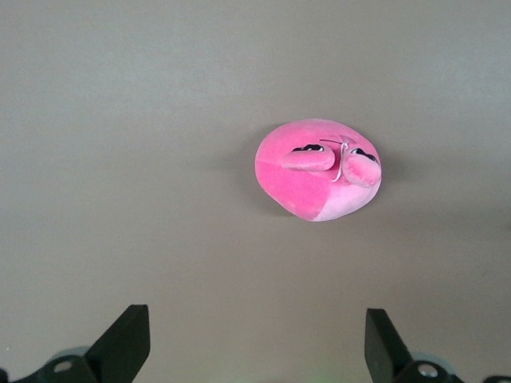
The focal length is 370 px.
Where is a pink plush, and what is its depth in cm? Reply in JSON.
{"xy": [317, 165], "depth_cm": 43.3}
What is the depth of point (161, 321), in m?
0.686
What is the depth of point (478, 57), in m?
0.583
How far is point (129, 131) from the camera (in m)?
0.620
